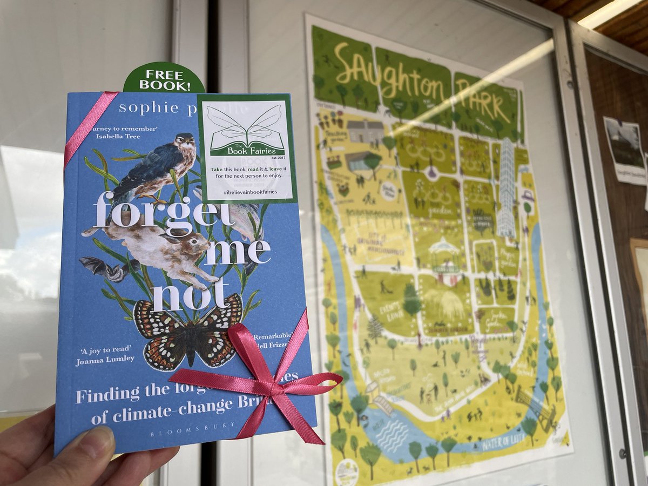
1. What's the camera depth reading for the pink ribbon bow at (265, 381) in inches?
13.1
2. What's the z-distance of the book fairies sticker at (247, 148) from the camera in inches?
14.2
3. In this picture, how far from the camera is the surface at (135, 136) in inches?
13.8
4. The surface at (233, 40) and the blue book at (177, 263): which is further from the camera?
surface at (233, 40)
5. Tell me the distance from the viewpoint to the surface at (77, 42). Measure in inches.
19.2
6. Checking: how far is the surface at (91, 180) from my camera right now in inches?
13.5
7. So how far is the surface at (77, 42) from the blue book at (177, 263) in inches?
9.8
